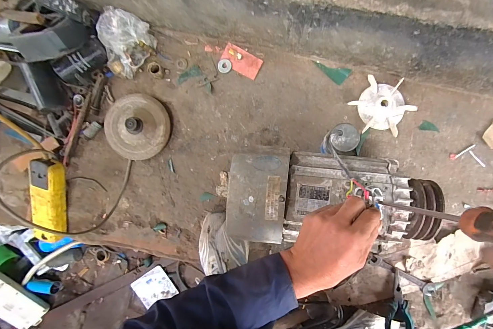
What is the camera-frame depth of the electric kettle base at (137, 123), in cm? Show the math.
Edges: (103, 127), (171, 127)
Real size across the line of sight ~ 15.0 cm
Size in the image = 171 - 103 = 68 px
Focal length ~ 250 px
Depth = focal length * real size / size in the image = 250 * 15.0 / 68 = 55.1 cm
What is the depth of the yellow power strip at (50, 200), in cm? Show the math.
Edges: (46, 160), (50, 242)
Real size across the line of sight ~ 18.2 cm
Size in the image = sqrt((50 - 46)**2 + (242 - 160)**2) = 82 px
Depth = focal length * real size / size in the image = 250 * 18.2 / 82 = 55.5 cm
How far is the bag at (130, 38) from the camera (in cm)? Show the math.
Edges: (100, 15), (156, 49)
Real size across the line of sight ~ 13.9 cm
Size in the image = sqrt((156 - 100)**2 + (49 - 15)**2) = 66 px
Depth = focal length * real size / size in the image = 250 * 13.9 / 66 = 52.7 cm
